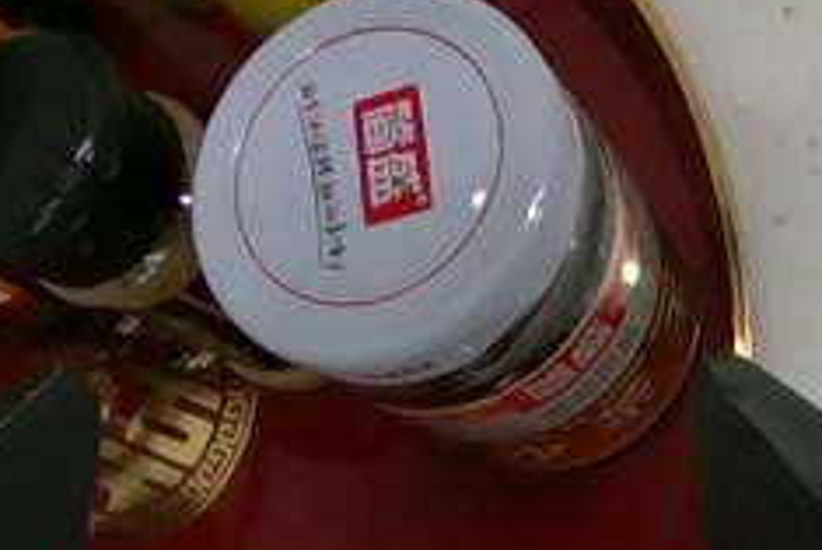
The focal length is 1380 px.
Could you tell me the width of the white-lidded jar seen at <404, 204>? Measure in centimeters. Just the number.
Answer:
5.8
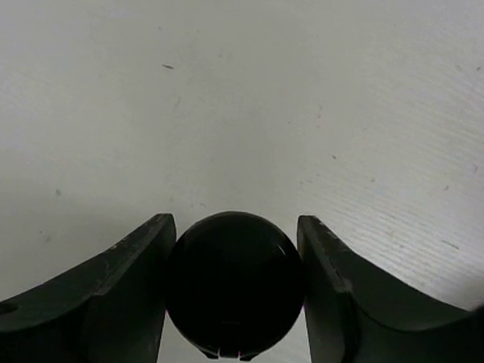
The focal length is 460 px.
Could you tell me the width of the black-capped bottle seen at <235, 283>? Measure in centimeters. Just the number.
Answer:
3.9
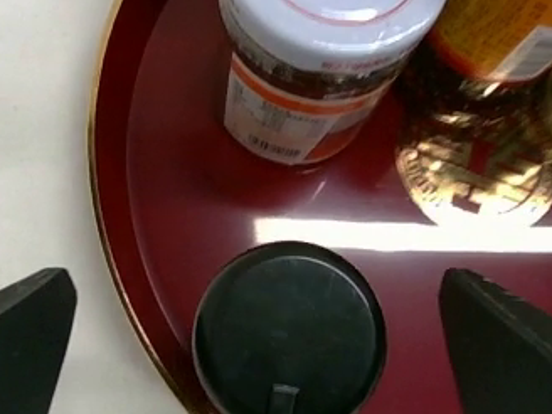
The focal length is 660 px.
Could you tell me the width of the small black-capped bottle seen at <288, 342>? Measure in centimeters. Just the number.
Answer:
4.1
